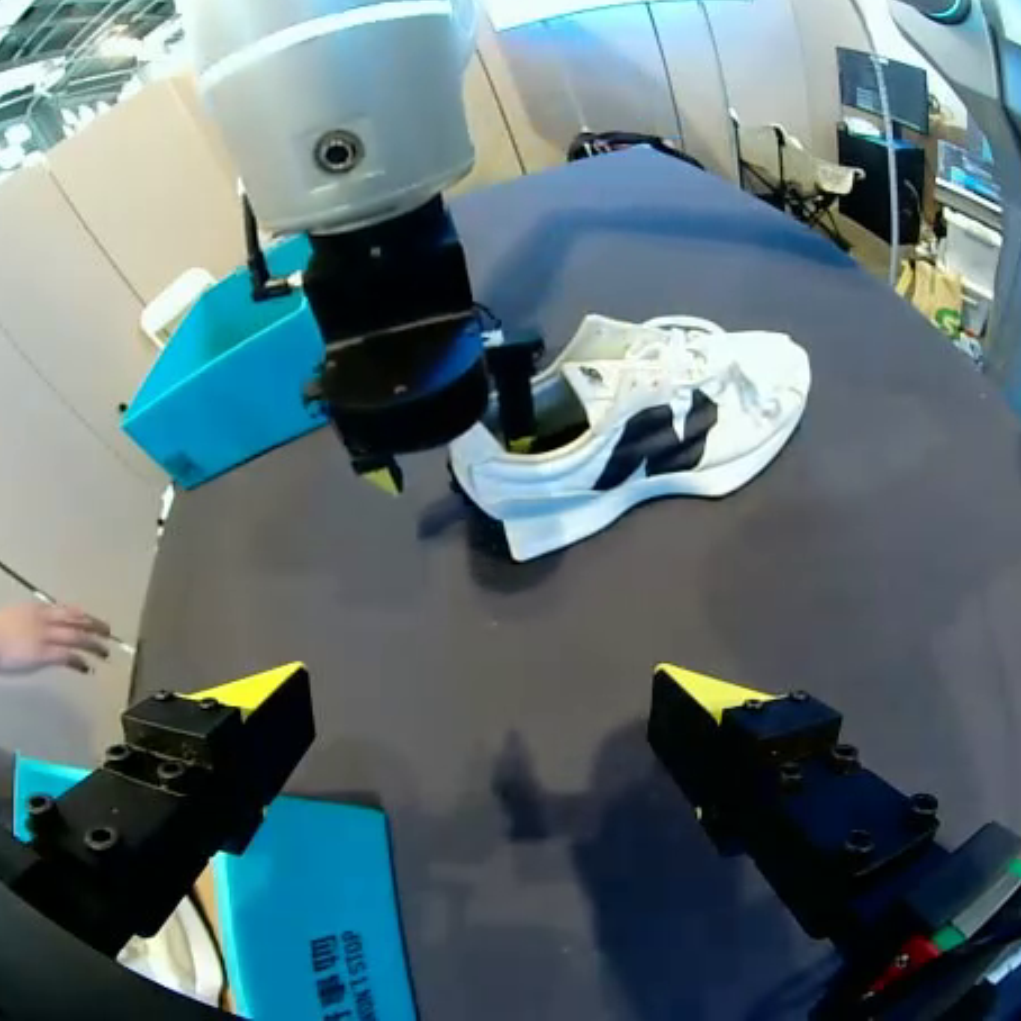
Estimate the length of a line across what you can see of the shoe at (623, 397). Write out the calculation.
Physical size ≈ 13.4 cm
Edge pixels: (596, 315), (657, 499)
Size in pixels = √((657 − 596)² + (499 − 315)²) = 194 px
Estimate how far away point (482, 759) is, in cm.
26.3
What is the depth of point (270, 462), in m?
0.53
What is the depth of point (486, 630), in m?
0.32
